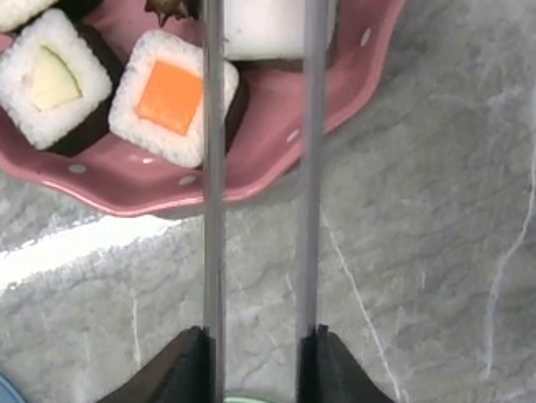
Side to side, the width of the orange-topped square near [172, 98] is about 20 millimeters.
